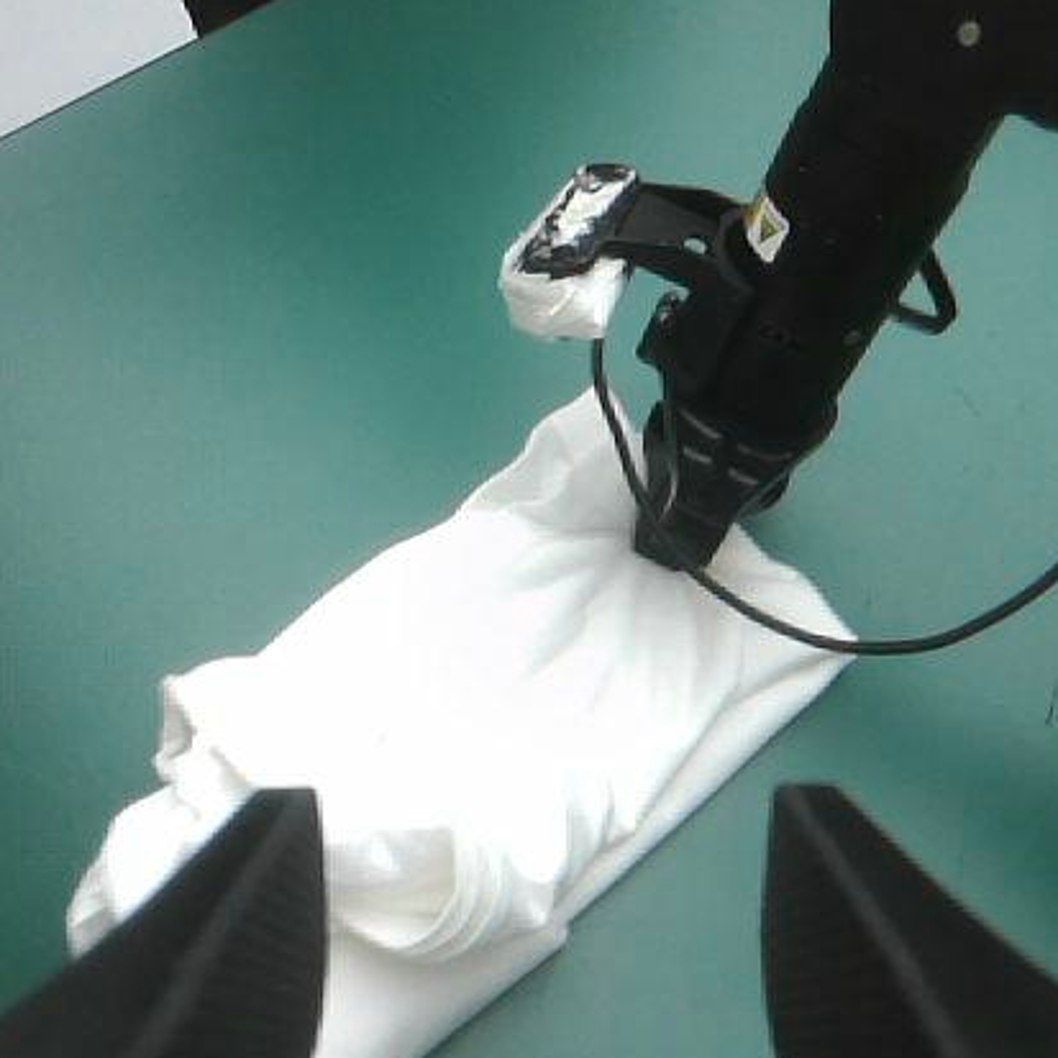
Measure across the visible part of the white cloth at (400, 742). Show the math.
Actual span ≈ 15.2 cm
Opposite edges: (290, 626), (569, 920)
Span in the image = √((569 − 290)² + (920 − 626)²) = 405 px
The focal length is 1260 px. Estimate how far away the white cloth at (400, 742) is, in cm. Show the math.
Depth = focal length × actual span ÷ span in the image = 1260 × 15.2 ÷ 405 = 47.3 cm
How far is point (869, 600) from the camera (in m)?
0.507
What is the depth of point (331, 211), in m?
0.600
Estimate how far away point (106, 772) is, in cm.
46.6
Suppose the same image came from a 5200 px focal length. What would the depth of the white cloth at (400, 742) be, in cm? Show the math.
Depth = focal length × actual span ÷ span in the image = 5200 × 15.2 ÷ 405 = 195.2 cm
